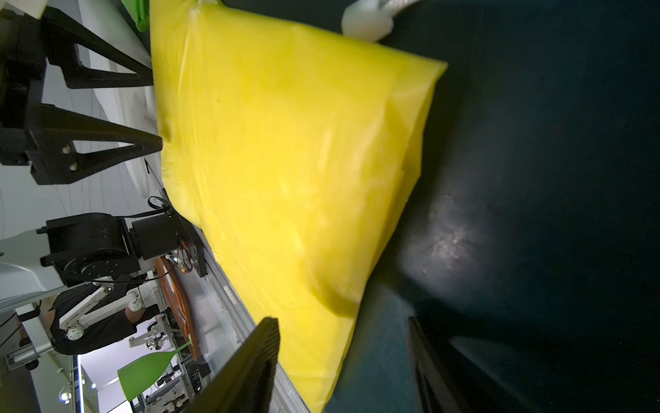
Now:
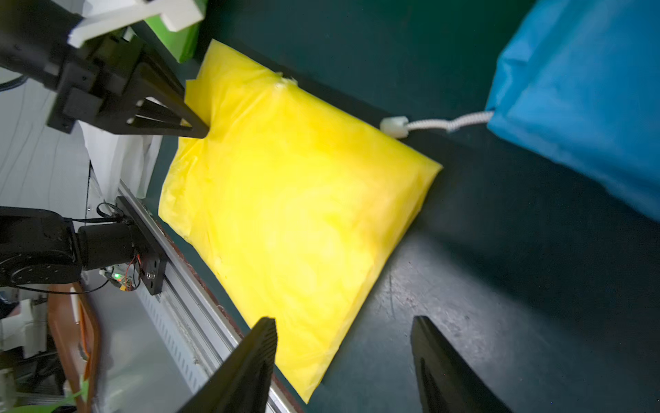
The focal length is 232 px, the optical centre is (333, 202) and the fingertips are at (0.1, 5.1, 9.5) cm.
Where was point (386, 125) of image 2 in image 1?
[350, 17]
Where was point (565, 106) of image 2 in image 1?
out of view
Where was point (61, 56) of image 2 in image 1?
out of view
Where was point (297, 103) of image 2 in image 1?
[212, 30]
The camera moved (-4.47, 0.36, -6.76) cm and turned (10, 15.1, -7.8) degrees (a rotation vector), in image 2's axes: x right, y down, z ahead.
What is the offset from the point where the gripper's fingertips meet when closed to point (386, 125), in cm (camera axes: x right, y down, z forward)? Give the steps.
In image 1: (350, 17)
Lens distortion: small
With the camera's turn undone = (350, 17) rotated by (-10, -15.1, 7.8) degrees = (310, 75)
Shift in x = 310 − 386 = -76 px
Pixels from centre = 310 − 333 = -23 px
Depth = (focal length × move right − pixels from centre × move ahead) ÷ shift = (232 × (-4.47) − (-23) × (-6.76)) ÷ (-76) = (-1037.04 − 155.48) ÷ (-76) = -1192.52 ÷ (-76) = 15.7 cm
Right of the camera ≈ 3.6 cm
Down from the camera ≈ -4.9 cm
From the fingertips = (right, down, depth) − fingertips = (3.6, -4.9, 15.7) − (0.1, 5.1, 9.5) = (3.5, -10.0, 6.2) cm
Is that point where the fingertips would close? no
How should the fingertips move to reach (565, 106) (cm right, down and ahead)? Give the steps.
In image 1: out of view, so can't triangulate
Estimated depth ≈ 9.8 cm
Right of the camera ≈ 9.8 cm
Down from the camera ≈ -3.8 cm
From the fingertips = (right, down, depth) − fingertips = (9.8, -3.8, 9.8) − (0.1, 5.1, 9.5) = (9.7, -8.9, 0.3) cm
Is that point where the fingertips would close? no
